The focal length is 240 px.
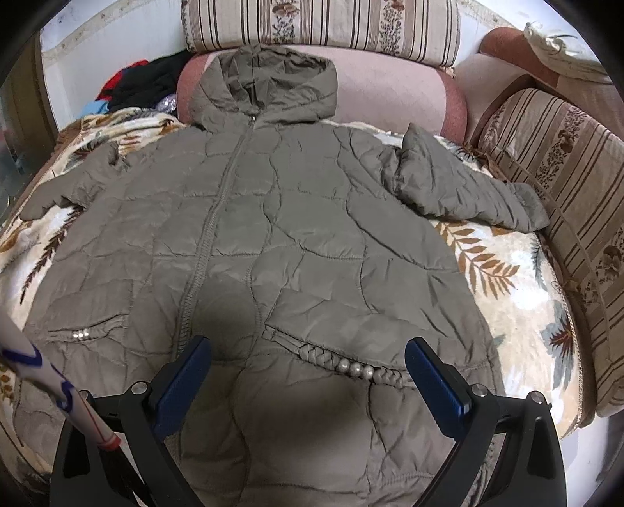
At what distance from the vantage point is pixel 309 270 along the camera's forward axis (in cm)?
23.7

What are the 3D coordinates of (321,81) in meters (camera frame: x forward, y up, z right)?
(0.371, 0.371, 0.023)

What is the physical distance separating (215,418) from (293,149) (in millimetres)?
365

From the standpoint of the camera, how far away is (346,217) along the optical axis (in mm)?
267

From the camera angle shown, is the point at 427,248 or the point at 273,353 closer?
the point at 273,353

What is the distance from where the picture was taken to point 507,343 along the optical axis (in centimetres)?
22.4

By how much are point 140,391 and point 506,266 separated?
45.0cm

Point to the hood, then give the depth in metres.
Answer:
(265, 90), 0.391 metres

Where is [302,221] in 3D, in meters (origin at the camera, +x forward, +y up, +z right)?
(0.254, 0.050, -0.008)

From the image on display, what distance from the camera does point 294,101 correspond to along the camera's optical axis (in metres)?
0.379

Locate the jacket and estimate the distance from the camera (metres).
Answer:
[250,234], 0.250 metres

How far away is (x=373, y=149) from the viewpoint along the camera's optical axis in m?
0.356

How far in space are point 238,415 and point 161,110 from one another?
742 mm

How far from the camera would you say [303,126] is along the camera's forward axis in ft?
1.274

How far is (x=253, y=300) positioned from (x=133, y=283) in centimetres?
14.1

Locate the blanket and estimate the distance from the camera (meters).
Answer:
(507, 273), 0.288 meters

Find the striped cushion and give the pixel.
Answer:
[546,164]

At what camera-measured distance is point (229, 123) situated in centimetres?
37.2

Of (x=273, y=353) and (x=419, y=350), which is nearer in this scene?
(x=419, y=350)

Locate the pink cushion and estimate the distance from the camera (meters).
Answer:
(390,94), 0.450 meters

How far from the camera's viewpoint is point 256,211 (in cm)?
25.7

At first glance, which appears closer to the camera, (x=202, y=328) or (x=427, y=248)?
(x=202, y=328)
